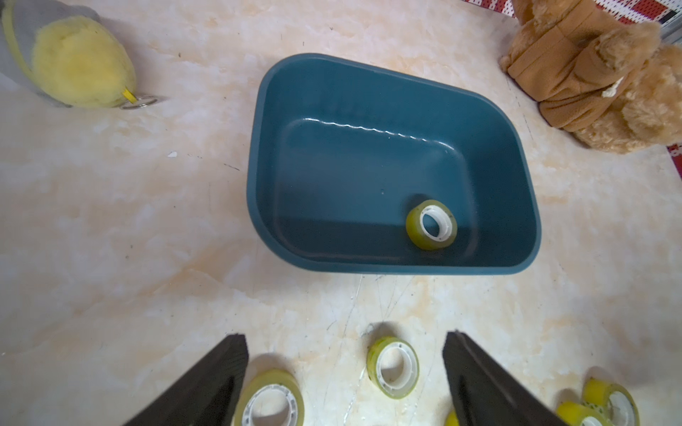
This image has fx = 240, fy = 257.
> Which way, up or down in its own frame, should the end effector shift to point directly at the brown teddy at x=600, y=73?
up
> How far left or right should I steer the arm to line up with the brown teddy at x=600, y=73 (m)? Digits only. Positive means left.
-0.30
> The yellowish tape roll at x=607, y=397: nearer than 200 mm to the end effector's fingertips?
No
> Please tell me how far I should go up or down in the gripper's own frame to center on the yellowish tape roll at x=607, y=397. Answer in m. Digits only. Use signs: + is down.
0.18
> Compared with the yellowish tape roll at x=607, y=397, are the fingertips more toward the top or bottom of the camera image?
Top
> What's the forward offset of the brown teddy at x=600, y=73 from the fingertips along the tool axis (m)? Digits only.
0.25
